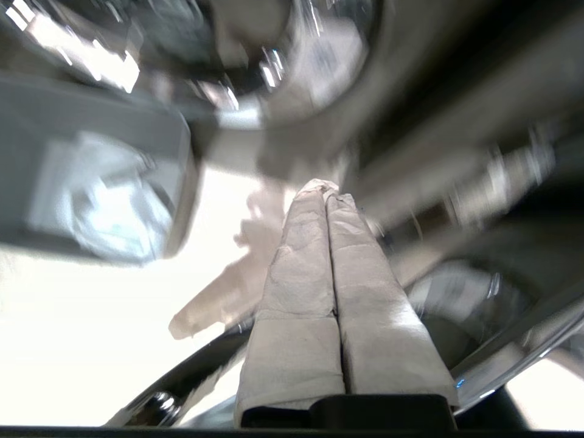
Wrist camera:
Estimate how far from the lens the spot at pixel 85,381 is.
(a) 87 cm (b) 404 cm (c) 188 cm
a
Does the spot at pixel 155,362 fall at a range of less than 36 cm from the camera?
(a) Yes (b) No
b
Depth of the spot at pixel 179,285 from the viewer?
(a) 49 cm (b) 166 cm (c) 90 cm
c
What's the distance from my viewpoint to the spot at pixel 2,297?
(a) 87 cm (b) 414 cm (c) 40 cm (d) 189 cm
a
What distance separates the spot at pixel 49,419 from the camera?
(a) 85 cm (b) 53 cm
a
